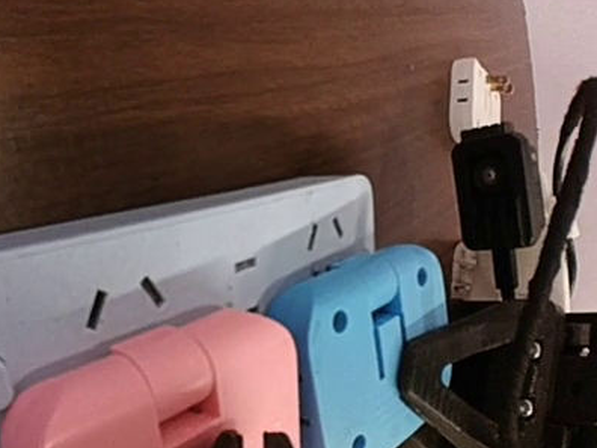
Query: Report the depth value at the blue plug at (356, 347). Report lengths in centimetres.
Result: 12.9cm
Query: Give me the range from the camera to pixel (469, 83). Report lengths in centimetres.
Result: 29.6cm
Query: Q: distance between the power strip at (56, 282) and the blue plug at (356, 347)? Report lengths in centimetres.
Result: 7.7cm
Query: Depth-wise, the power strip at (56, 282) or pixel (480, 175): which comes first?
Result: the power strip at (56, 282)
Query: which one is more distant pixel (157, 18) or pixel (303, 73)
Result: pixel (303, 73)
Query: Tell me how far into the scene pixel (226, 131) sits, measured from the camera. Report lengths in centimetres.
Result: 15.2cm
